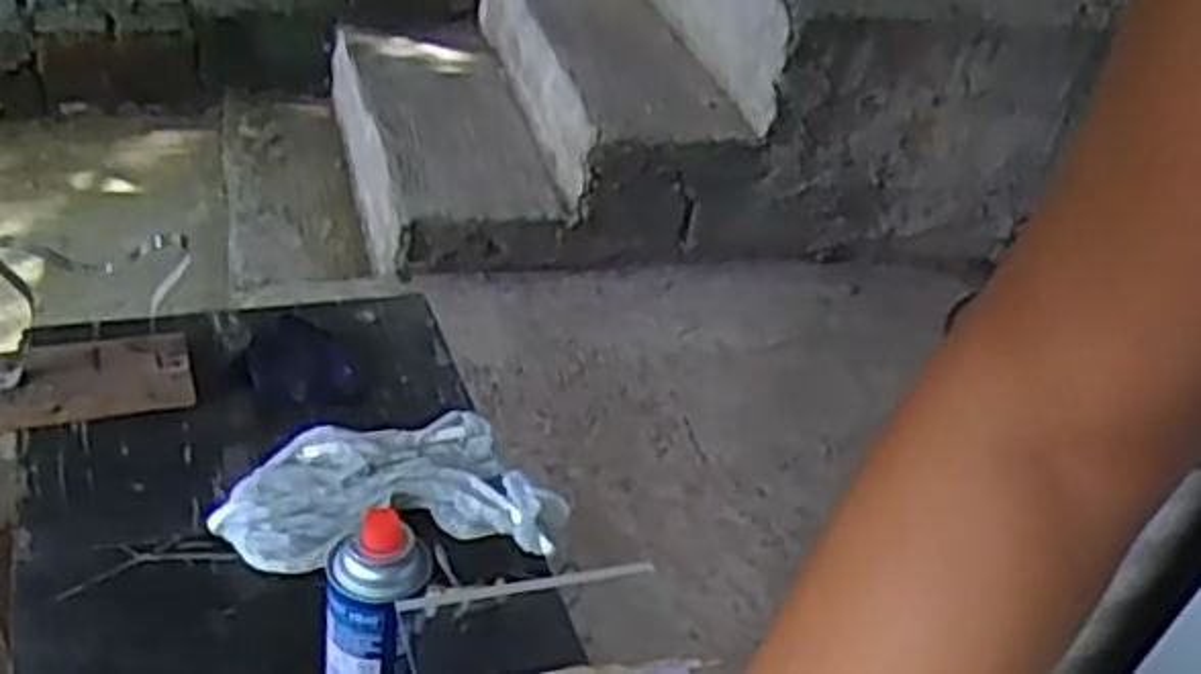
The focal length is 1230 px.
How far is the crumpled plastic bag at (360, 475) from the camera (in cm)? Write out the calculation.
Opposite edges: (208, 523), (564, 498)
True span ≈ 30.9 cm
Apparent span = √((564 − 208)² + (523 − 498)²) = 357 px
Depth = focal length × true span / apparent span = 1230 × 30.9 / 357 = 106.5 cm
